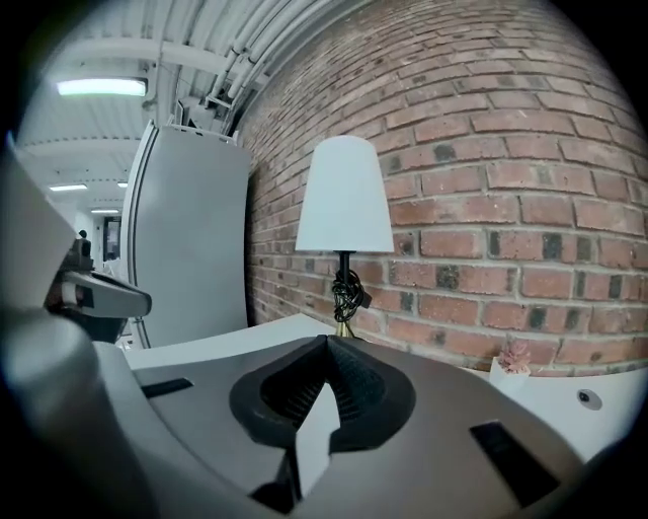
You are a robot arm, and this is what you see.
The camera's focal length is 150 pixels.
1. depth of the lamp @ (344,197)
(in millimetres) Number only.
188
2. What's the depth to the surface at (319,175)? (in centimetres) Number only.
20.5
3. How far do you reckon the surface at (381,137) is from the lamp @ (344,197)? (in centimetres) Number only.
26.3
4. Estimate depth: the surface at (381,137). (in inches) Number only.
11.8
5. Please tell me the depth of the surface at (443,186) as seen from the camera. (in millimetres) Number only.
225
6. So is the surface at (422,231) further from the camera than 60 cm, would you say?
No.
